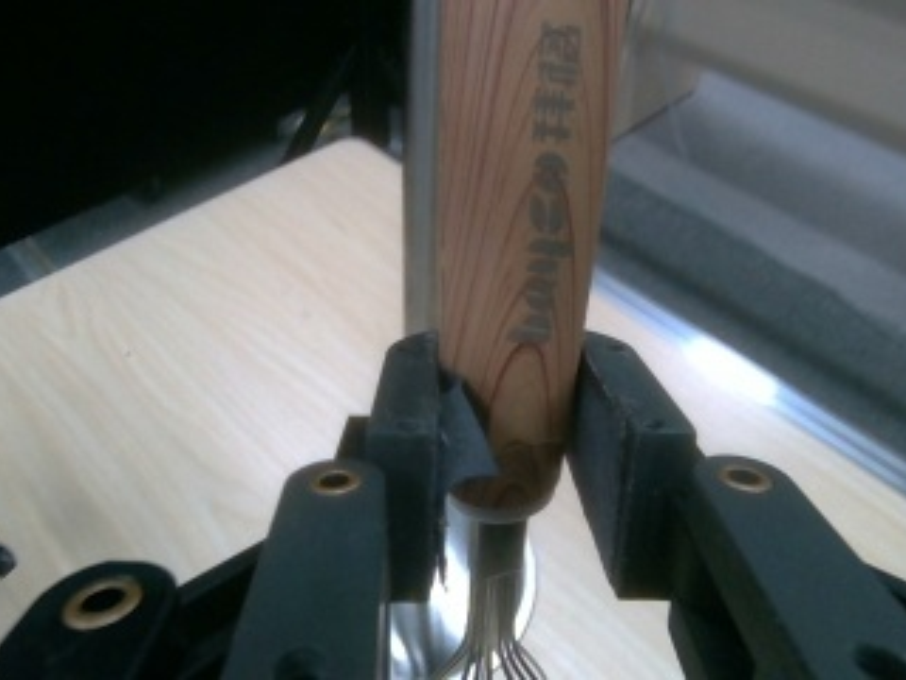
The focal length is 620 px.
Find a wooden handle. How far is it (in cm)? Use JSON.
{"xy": [530, 49], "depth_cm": 7.7}
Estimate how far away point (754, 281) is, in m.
1.32
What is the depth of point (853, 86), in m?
1.14
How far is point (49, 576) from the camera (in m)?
0.38
